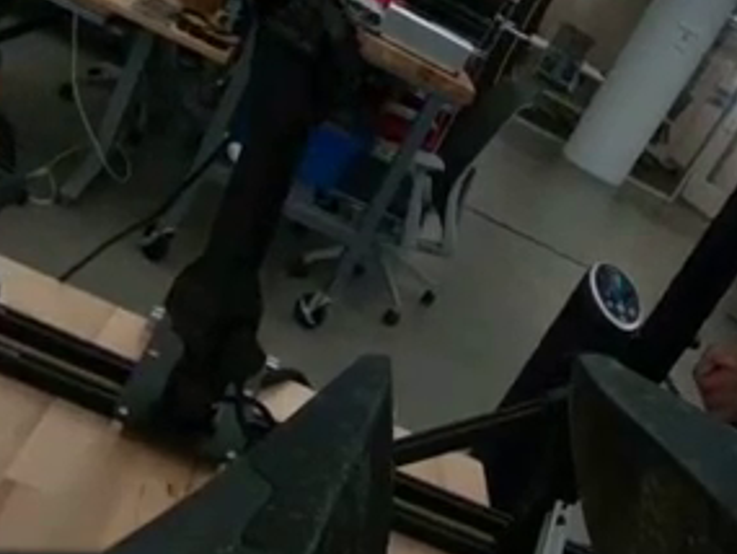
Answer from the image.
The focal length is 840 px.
- closest between the spot at (218, 239) and the spot at (179, 73): spot at (218, 239)
- the spot at (355, 495) depth value (cm): 8
- the spot at (179, 73) to the spot at (694, 441) dist (cm): 363
